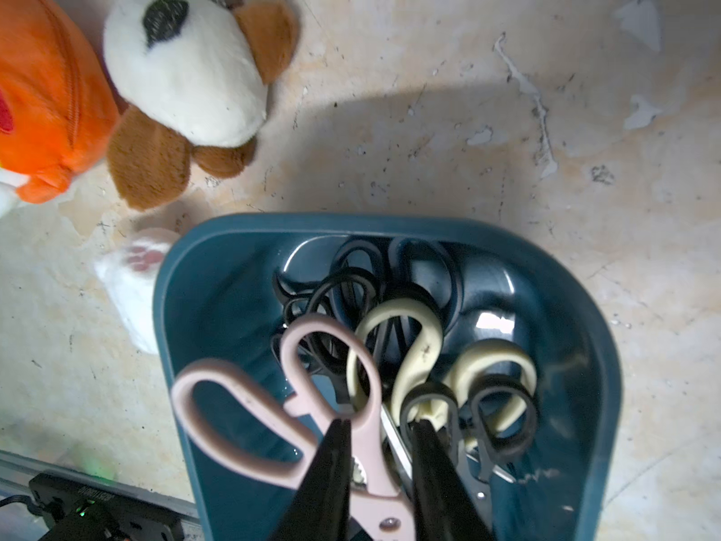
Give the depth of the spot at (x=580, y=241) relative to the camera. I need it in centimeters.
~12.9 cm
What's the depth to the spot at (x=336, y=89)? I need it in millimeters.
~141 mm
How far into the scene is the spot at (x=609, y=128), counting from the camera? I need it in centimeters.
~11.6 cm
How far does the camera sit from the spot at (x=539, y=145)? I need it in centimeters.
~12.4 cm
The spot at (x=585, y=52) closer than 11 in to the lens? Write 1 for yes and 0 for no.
1
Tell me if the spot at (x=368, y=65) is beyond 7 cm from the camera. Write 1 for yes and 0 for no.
1
